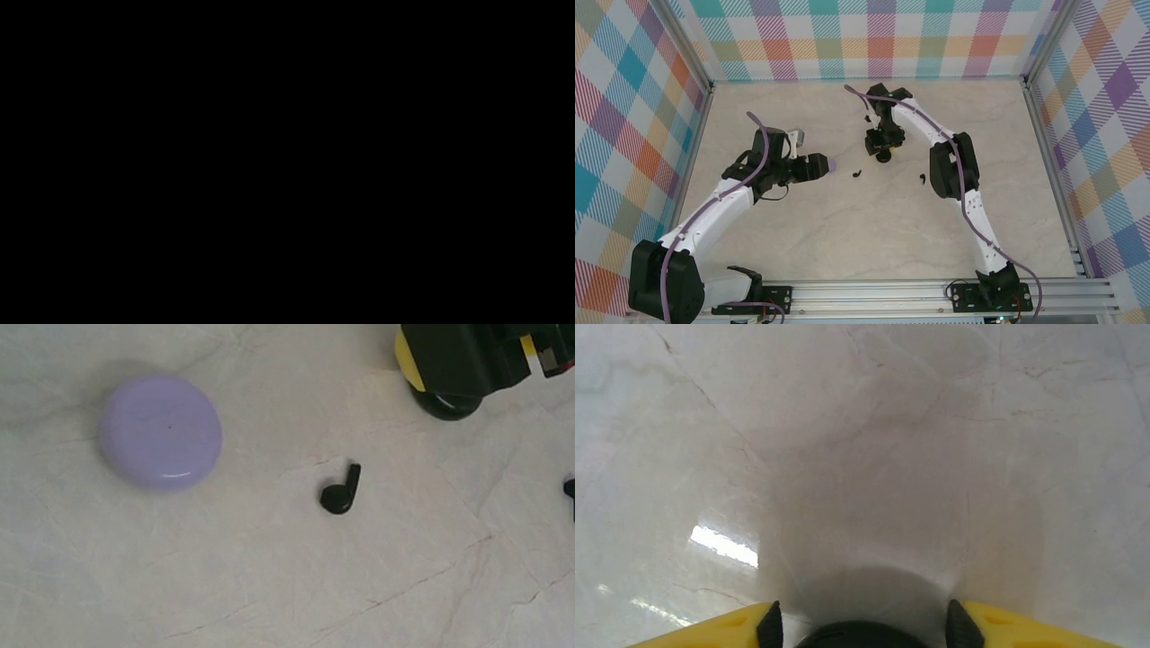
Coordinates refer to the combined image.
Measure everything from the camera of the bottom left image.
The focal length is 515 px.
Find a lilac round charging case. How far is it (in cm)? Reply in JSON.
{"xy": [159, 430], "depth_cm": 20.6}
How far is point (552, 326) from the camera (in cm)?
21.4
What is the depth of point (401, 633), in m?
0.277
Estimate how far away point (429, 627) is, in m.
0.288
